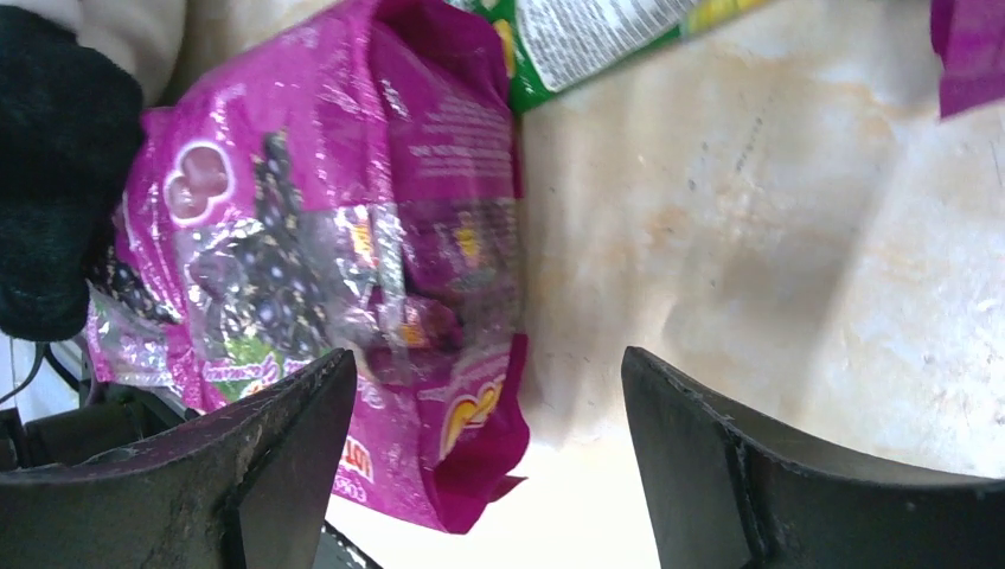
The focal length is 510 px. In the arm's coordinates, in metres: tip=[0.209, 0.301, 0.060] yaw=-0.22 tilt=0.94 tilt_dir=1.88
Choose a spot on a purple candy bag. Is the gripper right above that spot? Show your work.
Purple candy bag: pixel (357, 237)
Where the gripper would land: (565, 333)
Error right in the picture ≈ -0.026 m
Error up in the picture ≈ 0.034 m
Picture right, in the arm's axes = (cos(yaw), sin(yaw)) = (cos(-0.22), sin(-0.22)) = (0.976, -0.218)
Picture up, in the arm's axes = (-sin(yaw), cos(yaw)) = (0.218, 0.976)
Move = error right × picture right + error up × picture up = -0.026 × (0.976, -0.218) + 0.034 × (0.218, 0.976) = (-0.018, 0.039) m
Target = tip + move = (0.209, 0.301) + (-0.018, 0.039) = (0.191, 0.340) m
Length of the move = √((-0.018)² + 0.039²) = 0.043 m
Lined up (within 0.02 m)? 0.043 ≥ 0.02, so no
